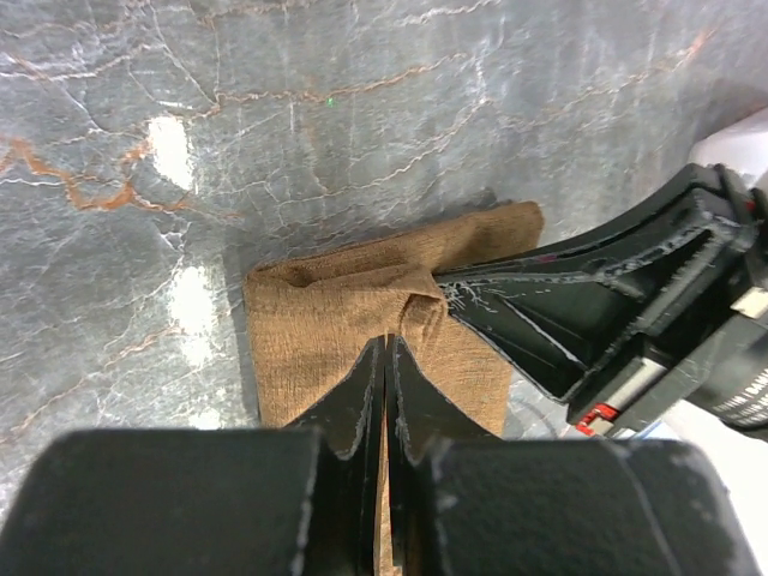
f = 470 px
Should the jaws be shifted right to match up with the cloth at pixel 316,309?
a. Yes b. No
b.
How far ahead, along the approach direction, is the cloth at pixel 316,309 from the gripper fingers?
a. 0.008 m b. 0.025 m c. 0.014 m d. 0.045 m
b.
